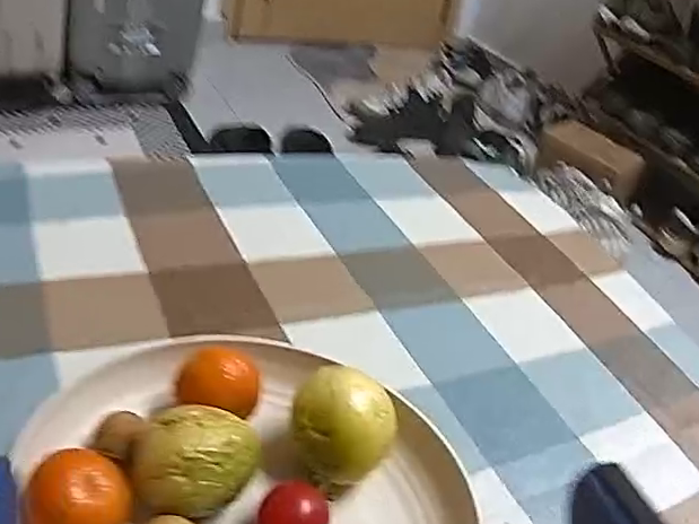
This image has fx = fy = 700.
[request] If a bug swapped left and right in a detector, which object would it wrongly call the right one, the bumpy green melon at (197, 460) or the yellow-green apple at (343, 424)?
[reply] the bumpy green melon
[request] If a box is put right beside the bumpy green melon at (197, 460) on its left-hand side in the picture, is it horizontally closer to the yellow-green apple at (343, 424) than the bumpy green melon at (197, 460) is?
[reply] no
